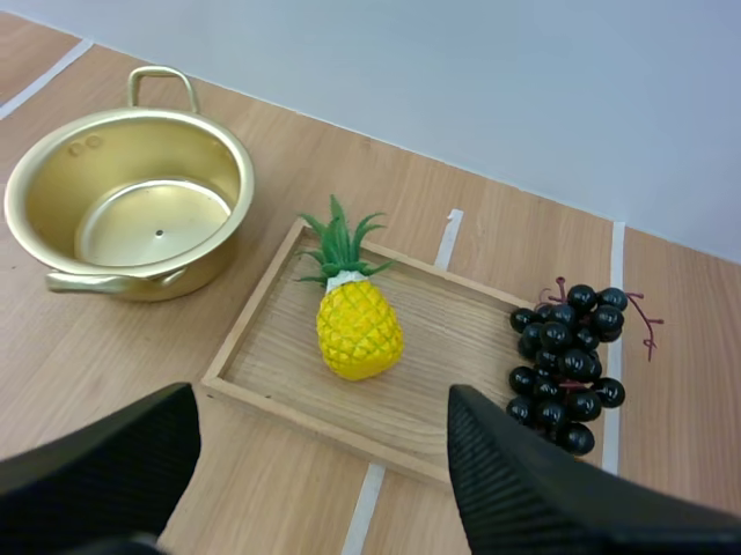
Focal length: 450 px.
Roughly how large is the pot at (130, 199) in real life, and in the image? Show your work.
Actual size ≈ 16.0 cm
Edge pixels: (49, 266), (230, 133)
Size in pixels = √((230 − 49)² + (266 − 133)²) = 225 px
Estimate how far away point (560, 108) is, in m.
0.388
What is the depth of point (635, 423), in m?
0.354
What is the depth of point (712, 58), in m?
0.322
